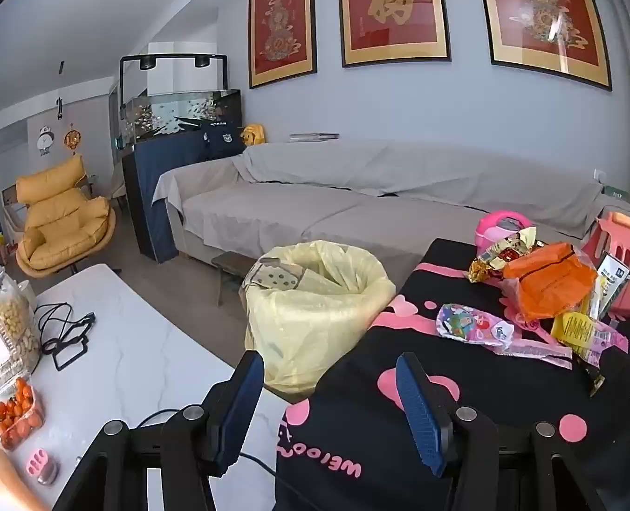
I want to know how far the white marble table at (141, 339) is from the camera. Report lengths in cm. 51.5 centimeters.
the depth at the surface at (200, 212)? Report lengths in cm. 150.7 centimeters.
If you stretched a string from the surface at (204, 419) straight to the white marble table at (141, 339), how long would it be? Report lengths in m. 0.577 meters.
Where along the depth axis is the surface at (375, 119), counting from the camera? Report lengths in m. 1.580 meters.
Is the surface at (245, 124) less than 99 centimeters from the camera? Nope.
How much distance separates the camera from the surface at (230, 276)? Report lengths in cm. 135.9 centimeters.
